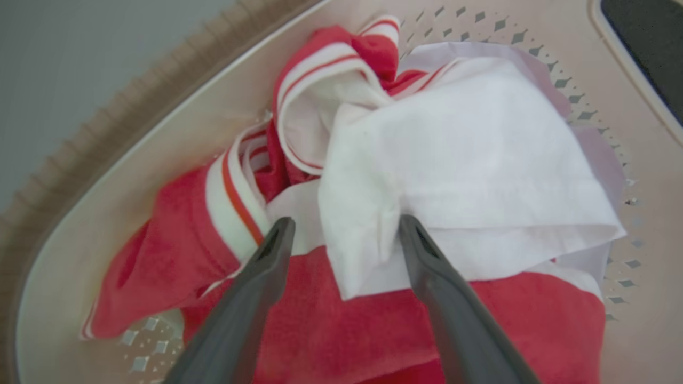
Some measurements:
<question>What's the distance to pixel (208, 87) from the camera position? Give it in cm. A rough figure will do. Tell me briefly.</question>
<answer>The depth of pixel (208, 87) is 10 cm.</answer>
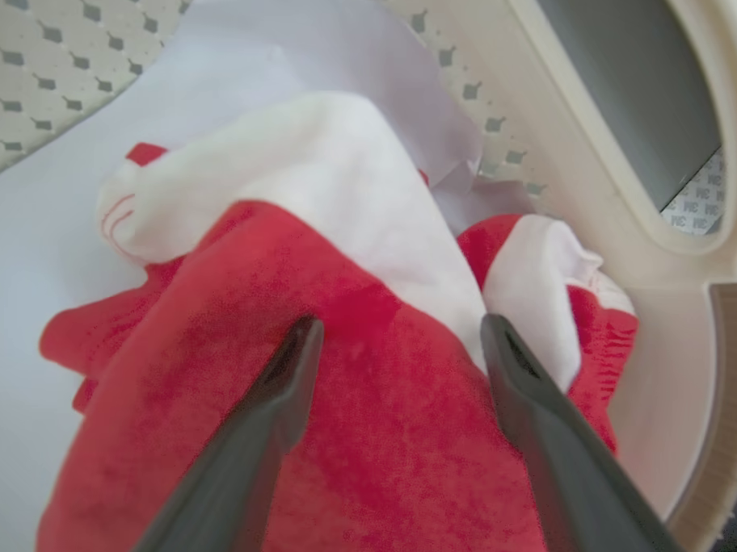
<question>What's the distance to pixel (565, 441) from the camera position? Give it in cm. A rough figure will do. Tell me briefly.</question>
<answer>The depth of pixel (565, 441) is 7 cm.</answer>
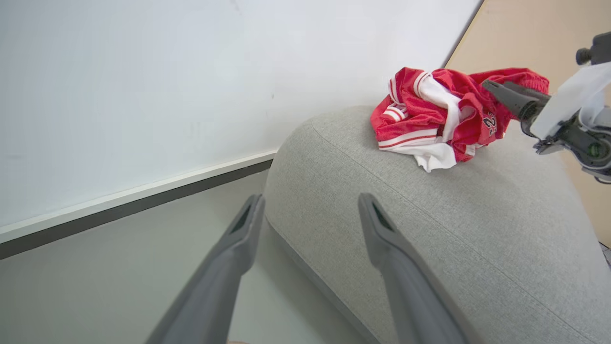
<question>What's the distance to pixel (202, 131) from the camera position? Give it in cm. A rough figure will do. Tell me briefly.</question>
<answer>The depth of pixel (202, 131) is 53 cm.</answer>
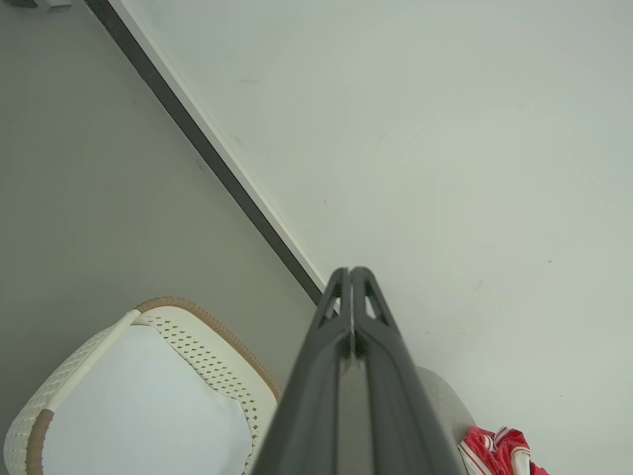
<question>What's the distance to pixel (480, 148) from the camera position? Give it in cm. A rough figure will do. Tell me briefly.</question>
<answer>The depth of pixel (480, 148) is 58 cm.</answer>
